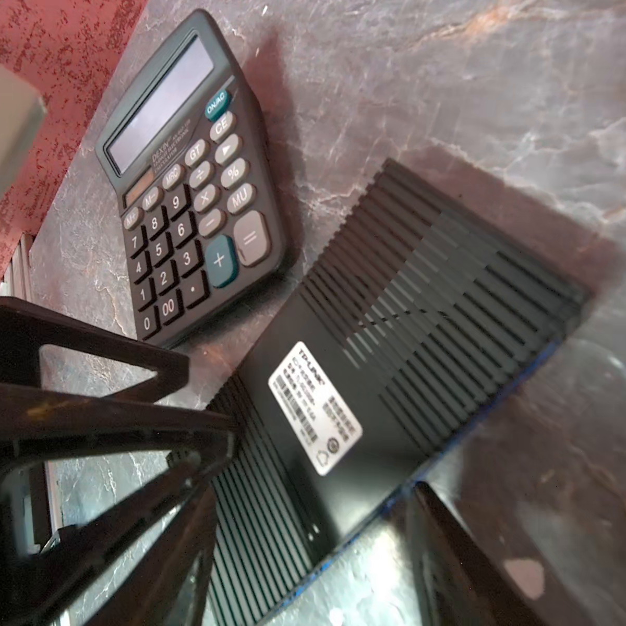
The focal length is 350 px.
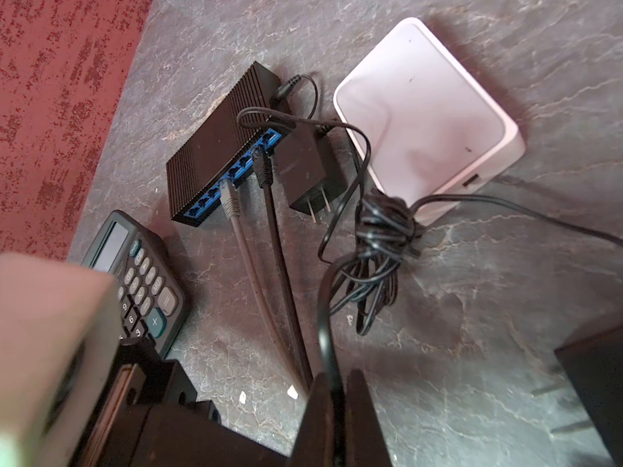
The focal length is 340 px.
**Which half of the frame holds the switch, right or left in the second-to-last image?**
right

